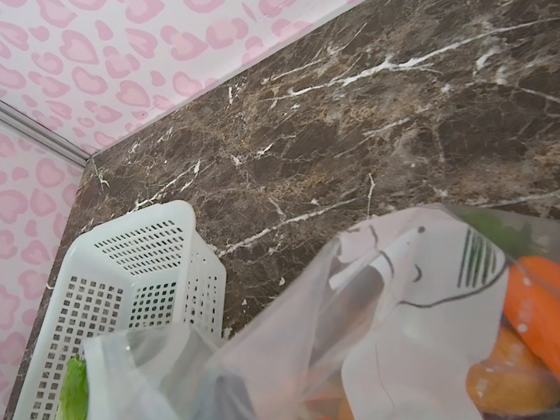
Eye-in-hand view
**Question:** Estimate the distance between the camera and the spot at pixel (x=410, y=167).
A. 37cm
B. 22cm
**Answer:** A. 37cm

**Question:** distance camera the spot at pixel (x=94, y=62)
A. 63cm
B. 33cm
**Answer:** A. 63cm

**Question:** Is the spot at pixel (x=394, y=96) nearer to the camera than the spot at pixel (x=129, y=150), or the other way round?
A. the spot at pixel (x=129, y=150)
B. the spot at pixel (x=394, y=96)
**Answer:** B. the spot at pixel (x=394, y=96)

**Question:** From this vantage point, how far off is the spot at pixel (x=201, y=91)?
A. 65cm
B. 32cm
C. 133cm
D. 272cm
**Answer:** A. 65cm

**Question:** i need the depth for the spot at pixel (x=542, y=85)
A. 127cm
B. 65cm
C. 17cm
D. 34cm
**Answer:** D. 34cm

**Question:** what is distance of the spot at pixel (x=497, y=87) to the camera
A. 76cm
B. 36cm
**Answer:** B. 36cm

